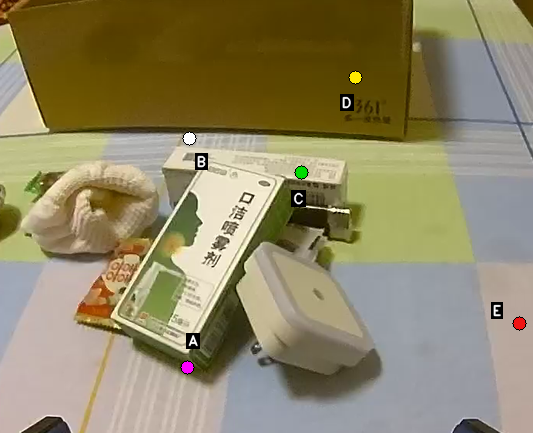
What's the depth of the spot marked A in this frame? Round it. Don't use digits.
thirty-one centimetres
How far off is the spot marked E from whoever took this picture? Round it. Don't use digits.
thirty-two centimetres
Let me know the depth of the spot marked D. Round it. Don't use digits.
forty-three centimetres
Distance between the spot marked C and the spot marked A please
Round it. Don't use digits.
fifteen centimetres
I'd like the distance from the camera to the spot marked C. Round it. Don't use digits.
thirty-eight centimetres
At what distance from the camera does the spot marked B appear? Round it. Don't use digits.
fifty centimetres
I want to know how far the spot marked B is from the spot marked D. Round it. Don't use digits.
fifteen centimetres
